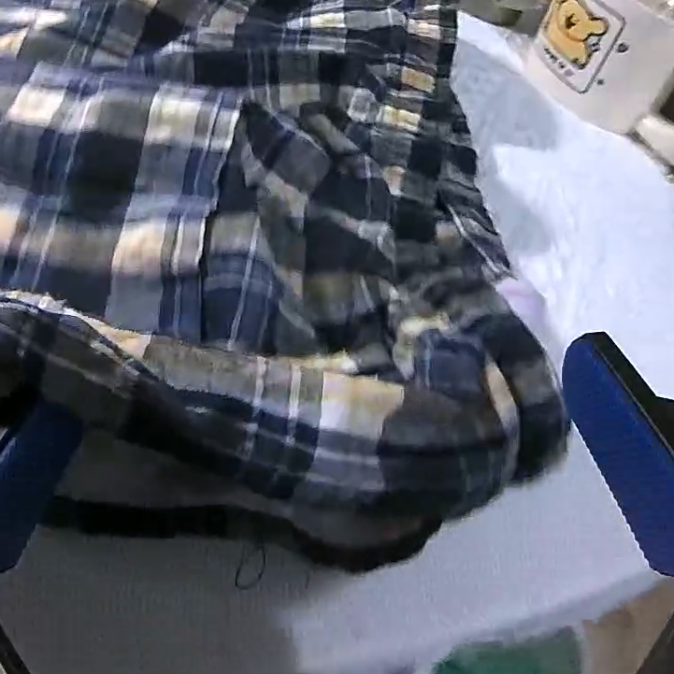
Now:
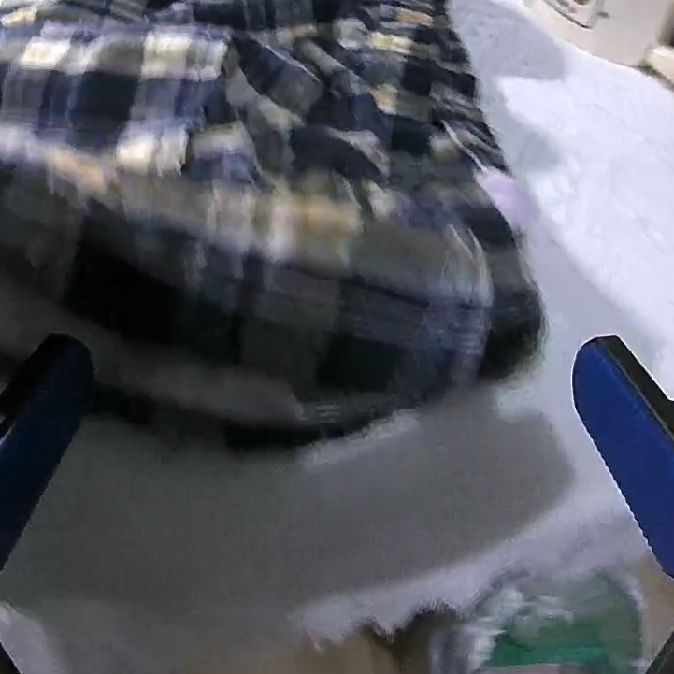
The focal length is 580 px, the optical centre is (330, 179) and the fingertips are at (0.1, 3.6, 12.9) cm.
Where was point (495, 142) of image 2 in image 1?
[494, 227]
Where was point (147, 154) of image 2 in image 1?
[160, 245]
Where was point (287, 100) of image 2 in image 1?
[293, 174]
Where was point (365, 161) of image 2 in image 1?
[380, 257]
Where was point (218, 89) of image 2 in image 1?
[231, 167]
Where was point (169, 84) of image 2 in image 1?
[176, 153]
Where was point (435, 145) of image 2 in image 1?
[440, 232]
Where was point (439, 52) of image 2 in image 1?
[447, 129]
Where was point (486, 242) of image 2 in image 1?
[508, 359]
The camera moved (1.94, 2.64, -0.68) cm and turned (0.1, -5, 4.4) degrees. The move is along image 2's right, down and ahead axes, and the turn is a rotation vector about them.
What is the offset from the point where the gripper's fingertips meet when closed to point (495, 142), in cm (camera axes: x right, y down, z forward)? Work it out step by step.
Match in image 1: (494, 227)
Lens distortion: small
Without the rotation = (494, 227) rotated by (-0.1, 5, -4.4) degrees = (554, 214)
Parallax in y = 214 − 142 = 72 px
Pixels from centre = 214 − 179 = 35 px
Depth = (focal length × move down − pixels from centre × move ahead) ÷ parallax = (580 × 2.64 − 35 × (-0.68)) ÷ 72 = (1531.2 − (-23.8)) ÷ 72 = 1555 ÷ 72 = 21.6 cm
Right of the camera ≈ 6.3 cm
Down from the camera ≈ -1.4 cm
Offset = (right, down, depth) − fingertips = (6.3, -1.4, 21.6) − (0.1, 3.6, 12.9) = (6.2, -5.0, 8.7) cm
Between the fingers? no
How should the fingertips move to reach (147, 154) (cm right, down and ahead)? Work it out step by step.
Match in image 1: (160, 245)
Lens distortion: small
Without the rotation = (160, 245) rotated by (-0.1, 5, -4.4) degrees = (219, 255)
Parallax in y = 255 − 154 = 101 px
Pixels from centre = 255 − 179 = 76 px
Depth = (focal length × move down − pixels from centre × move ahead) ÷ parallax = (580 × 2.64 − 76 × (-0.68)) ÷ 101 = (1531.2 − (-51.68)) ÷ 101 = 1582.88 ÷ 101 = 15.7 cm
Right of the camera ≈ -5.1 cm
Down from the camera ≈ -0.7 cm
Offset = (right, down, depth) − fingertips = (-5.1, -0.7, 15.7) − (0.1, 3.6, 12.9) = (-5.2, -4.3, 2.8) cm
Between the fingers? no
